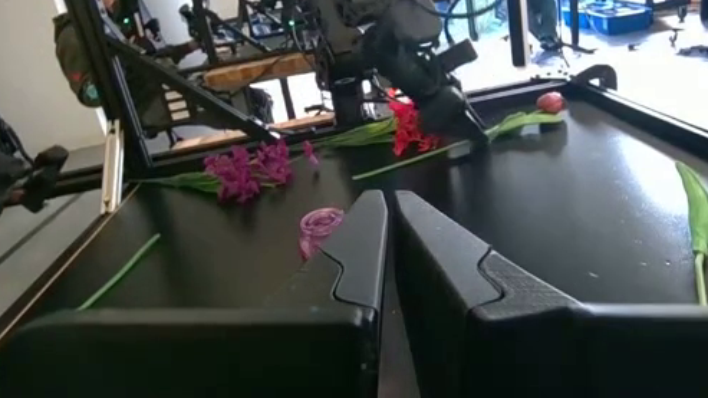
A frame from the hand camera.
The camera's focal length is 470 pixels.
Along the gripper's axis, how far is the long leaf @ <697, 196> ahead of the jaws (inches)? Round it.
about 10 inches
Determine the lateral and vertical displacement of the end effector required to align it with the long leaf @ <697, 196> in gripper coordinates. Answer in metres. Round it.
right: 0.28 metres, down: 0.13 metres
